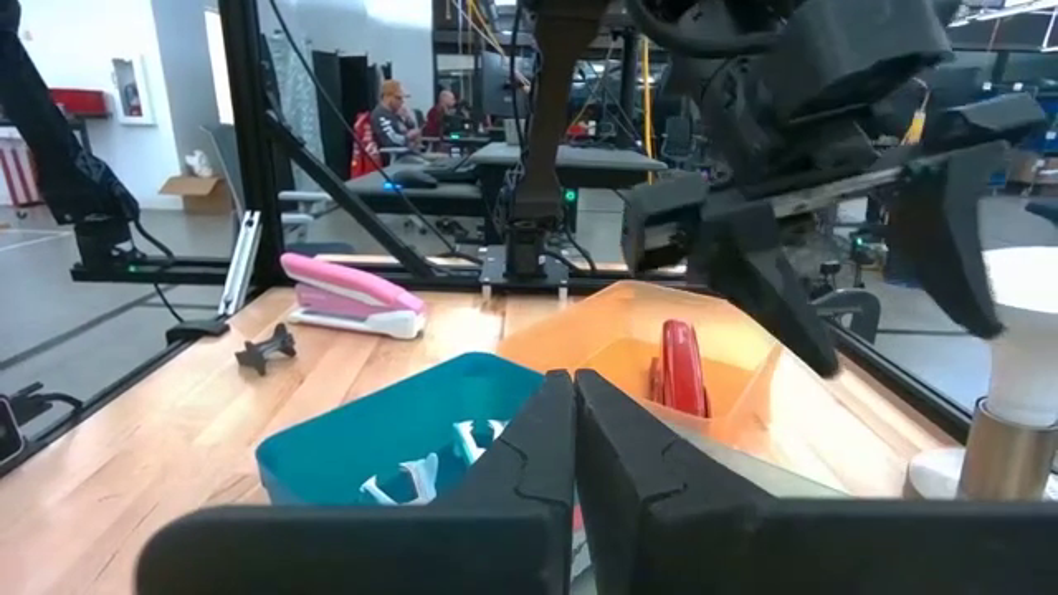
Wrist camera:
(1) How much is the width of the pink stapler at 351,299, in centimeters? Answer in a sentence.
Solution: Edge to edge, the pink stapler at 351,299 spans 7.1 centimeters.
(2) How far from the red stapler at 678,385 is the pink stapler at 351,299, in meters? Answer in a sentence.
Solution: The Euclidean distance from the pink stapler at 351,299 to the red stapler at 678,385 measures 0.372 meters.
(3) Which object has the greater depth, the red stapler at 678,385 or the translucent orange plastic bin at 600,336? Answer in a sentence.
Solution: Checking the red stapler at 678,385 against the translucent orange plastic bin at 600,336, the farther from the camera turns out to be the translucent orange plastic bin.
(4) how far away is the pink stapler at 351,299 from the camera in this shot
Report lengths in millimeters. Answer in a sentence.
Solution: In camera coordinates, the pink stapler at 351,299 has a depth of 607 millimeters.
